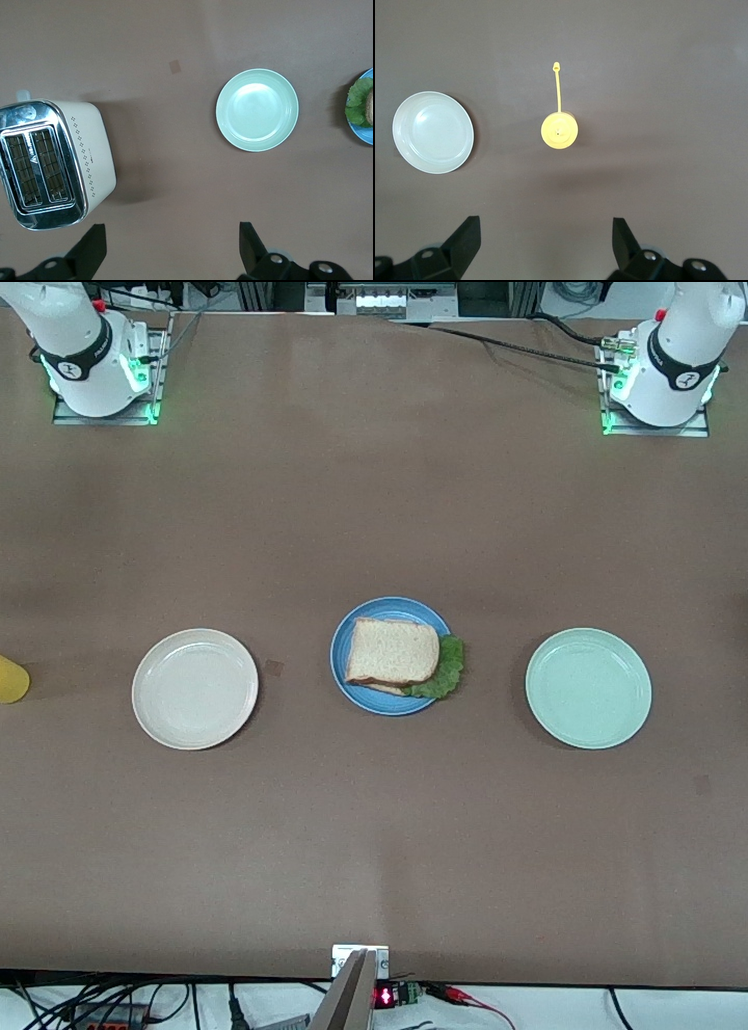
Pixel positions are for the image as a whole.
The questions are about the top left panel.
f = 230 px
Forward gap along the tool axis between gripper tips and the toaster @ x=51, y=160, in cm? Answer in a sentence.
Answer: Ignoring sideways offset, the toaster @ x=51, y=160 is ahead of the fingertips along the approach axis by 26.9 centimetres.
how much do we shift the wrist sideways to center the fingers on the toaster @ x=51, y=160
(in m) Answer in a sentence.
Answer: The side-to-side move that centers the gripper on the toaster @ x=51, y=160 is 0.253 metres to the left.
